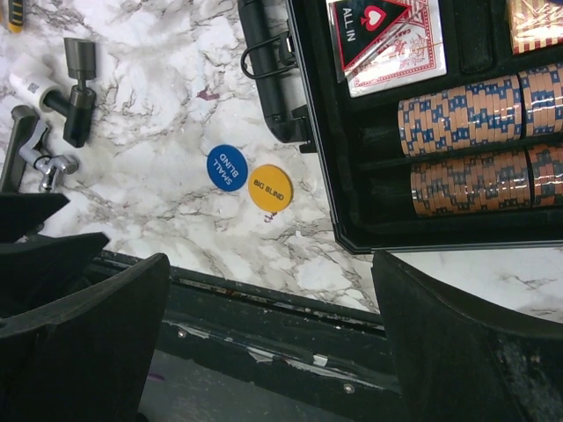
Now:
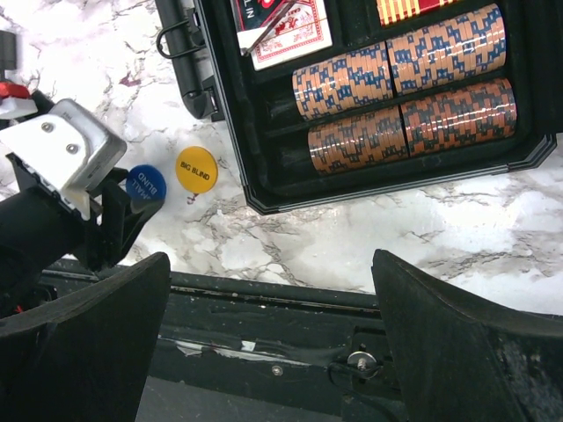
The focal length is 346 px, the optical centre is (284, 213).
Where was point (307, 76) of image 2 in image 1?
[416, 113]
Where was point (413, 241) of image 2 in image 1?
[515, 286]
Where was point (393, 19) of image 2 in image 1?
[531, 48]
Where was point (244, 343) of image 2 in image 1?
[315, 357]
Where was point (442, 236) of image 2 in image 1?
[554, 285]
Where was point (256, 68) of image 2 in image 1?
[352, 94]
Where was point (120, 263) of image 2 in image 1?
[194, 268]
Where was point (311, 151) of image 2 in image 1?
[413, 193]
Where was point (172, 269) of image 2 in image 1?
[245, 281]
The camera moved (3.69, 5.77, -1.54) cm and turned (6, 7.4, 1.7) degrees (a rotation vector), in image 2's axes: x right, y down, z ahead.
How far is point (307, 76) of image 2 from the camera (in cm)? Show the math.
Match in image 1: (416, 113)
Lens distortion: small
With the camera's turn undone = (416, 113) rotated by (-6, -7.4, -1.7) degrees = (362, 151)
Parallax in y = 151 - 76 = 75 px
Pixels from centre = 151 - 213 = -62 px
Depth = (focal length * move down - pixels from centre * move ahead) / parallax = (346 * 5.77 - (-62) * (-1.54)) / 75 = (1996.42 - 95.48) / 75 = 1900.94 / 75 = 25.3 cm
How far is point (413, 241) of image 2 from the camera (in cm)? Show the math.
Match in image 1: (515, 286)
Lens distortion: small
With the camera's turn undone = (515, 286) rotated by (-6, -7.4, -1.7) degrees = (462, 312)
Parallax in y = 312 - 241 = 71 px
Pixels from centre = 312 - 213 = 99 px
Depth = (focal length * move down - pixels from centre * move ahead) / parallax = (346 * 5.77 - 99 * (-1.54)) / 71 = (1996.42 - (-152.46)) / 71 = 2148.88 / 71 = 30.3 cm
